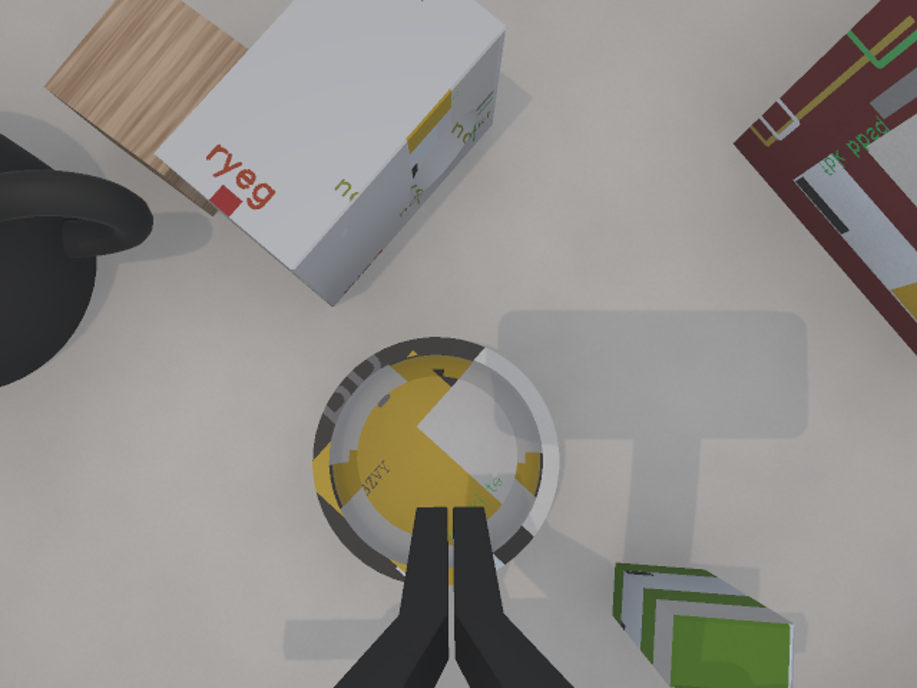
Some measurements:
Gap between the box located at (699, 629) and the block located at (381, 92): 11 cm
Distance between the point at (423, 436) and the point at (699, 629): 9 cm
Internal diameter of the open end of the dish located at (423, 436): 5 cm
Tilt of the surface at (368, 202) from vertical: 0°
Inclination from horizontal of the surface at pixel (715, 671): 0°
